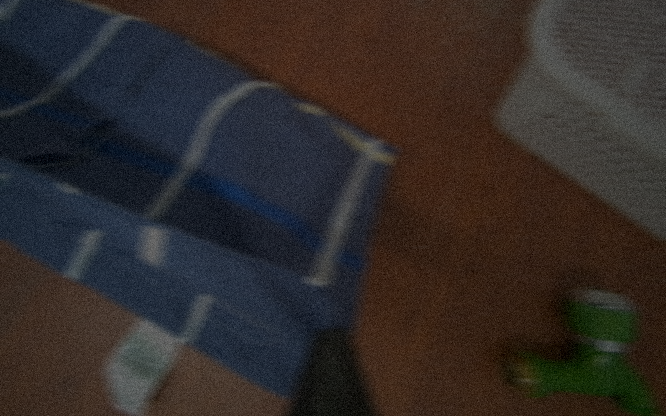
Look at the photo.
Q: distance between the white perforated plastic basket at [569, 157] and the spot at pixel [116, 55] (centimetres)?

39.2 cm.

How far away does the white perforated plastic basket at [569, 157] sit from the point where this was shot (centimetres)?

20.9 cm.

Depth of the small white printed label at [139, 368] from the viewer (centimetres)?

20.1 cm.

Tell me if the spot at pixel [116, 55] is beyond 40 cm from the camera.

No.

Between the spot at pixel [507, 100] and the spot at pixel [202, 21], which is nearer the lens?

The spot at pixel [507, 100].

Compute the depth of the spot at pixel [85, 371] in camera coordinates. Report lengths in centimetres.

20.2 cm.

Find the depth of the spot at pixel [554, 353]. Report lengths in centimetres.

21.2 cm.

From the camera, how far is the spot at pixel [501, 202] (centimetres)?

23.2 cm.

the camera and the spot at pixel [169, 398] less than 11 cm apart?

No.

